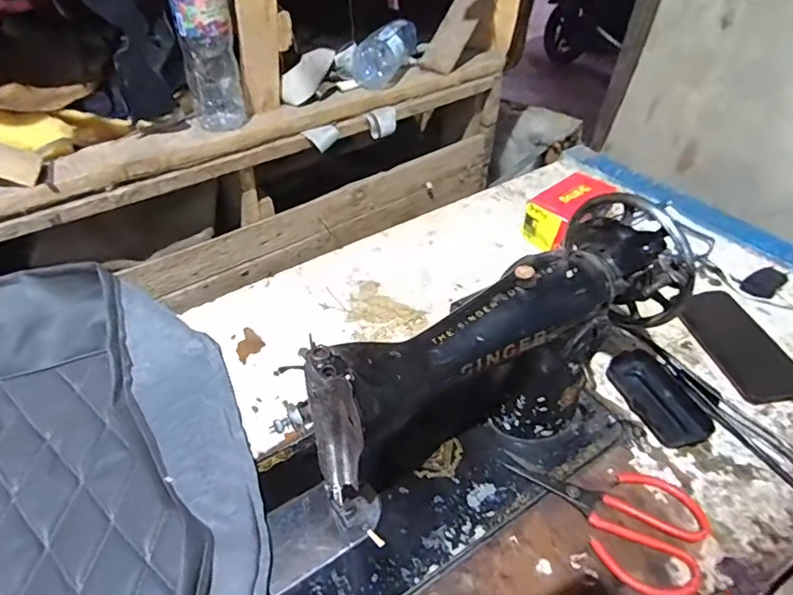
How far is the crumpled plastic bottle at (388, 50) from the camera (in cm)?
88.5
